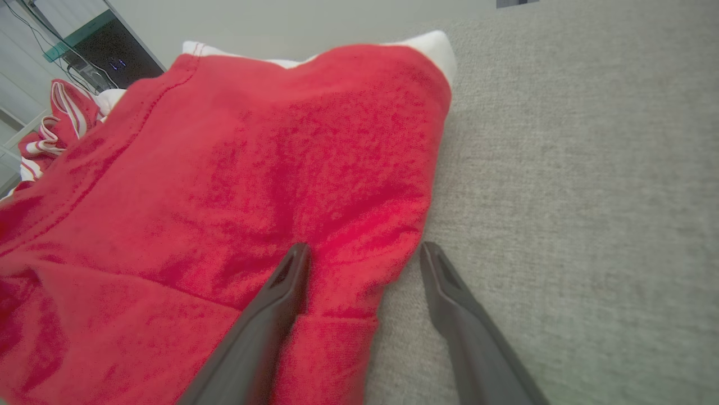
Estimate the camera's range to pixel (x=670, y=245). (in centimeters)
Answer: approx. 7.1 cm
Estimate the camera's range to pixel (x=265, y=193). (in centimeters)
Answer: approx. 9.7 cm
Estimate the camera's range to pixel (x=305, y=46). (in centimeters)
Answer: approx. 65.5 cm
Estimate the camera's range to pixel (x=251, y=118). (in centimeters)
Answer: approx. 10.0 cm
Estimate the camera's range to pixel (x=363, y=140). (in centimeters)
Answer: approx. 9.4 cm
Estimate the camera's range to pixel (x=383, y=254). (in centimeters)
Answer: approx. 9.0 cm
